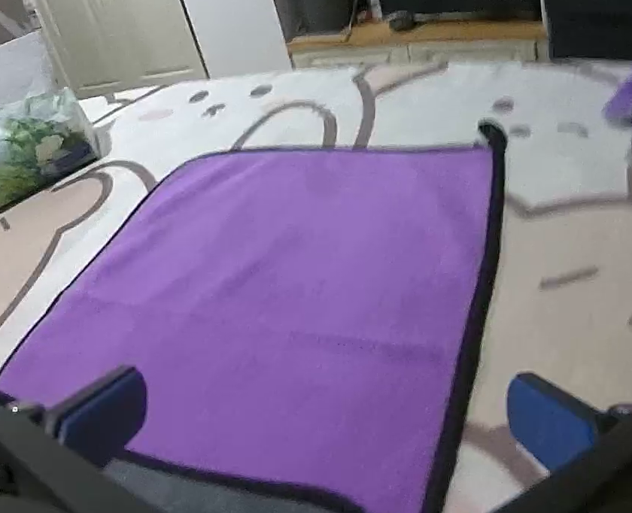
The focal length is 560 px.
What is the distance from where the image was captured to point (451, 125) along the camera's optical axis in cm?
44.6

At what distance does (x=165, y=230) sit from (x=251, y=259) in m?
0.091

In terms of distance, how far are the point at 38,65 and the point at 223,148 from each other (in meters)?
0.245

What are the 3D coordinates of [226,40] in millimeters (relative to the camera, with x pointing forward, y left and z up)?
(2279, 392, 930)

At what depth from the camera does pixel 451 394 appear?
0.846 ft

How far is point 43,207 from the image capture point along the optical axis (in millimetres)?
517

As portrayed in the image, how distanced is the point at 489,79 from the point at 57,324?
1.405 ft

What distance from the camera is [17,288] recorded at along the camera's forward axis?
1.385 feet

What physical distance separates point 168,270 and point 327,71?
12.49 inches

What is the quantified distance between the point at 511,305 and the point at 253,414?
0.149 meters

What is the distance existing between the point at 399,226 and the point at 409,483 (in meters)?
0.177

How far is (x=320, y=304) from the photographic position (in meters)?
0.323

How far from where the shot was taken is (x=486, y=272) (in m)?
0.310

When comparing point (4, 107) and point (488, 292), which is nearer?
point (488, 292)

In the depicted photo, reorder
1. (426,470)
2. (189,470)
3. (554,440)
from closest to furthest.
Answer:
(554,440)
(426,470)
(189,470)

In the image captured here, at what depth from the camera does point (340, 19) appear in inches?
83.95

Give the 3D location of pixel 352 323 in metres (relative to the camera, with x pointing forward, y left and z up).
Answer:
(0.306, -0.020, -0.037)

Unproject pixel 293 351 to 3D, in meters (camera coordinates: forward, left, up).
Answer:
(0.301, 0.012, -0.051)

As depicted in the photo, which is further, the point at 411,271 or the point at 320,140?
the point at 320,140

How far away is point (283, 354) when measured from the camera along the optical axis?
0.301 metres

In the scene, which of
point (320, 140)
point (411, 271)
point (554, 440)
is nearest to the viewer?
point (554, 440)

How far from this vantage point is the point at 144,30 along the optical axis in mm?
2398

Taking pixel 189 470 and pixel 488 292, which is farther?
pixel 488 292
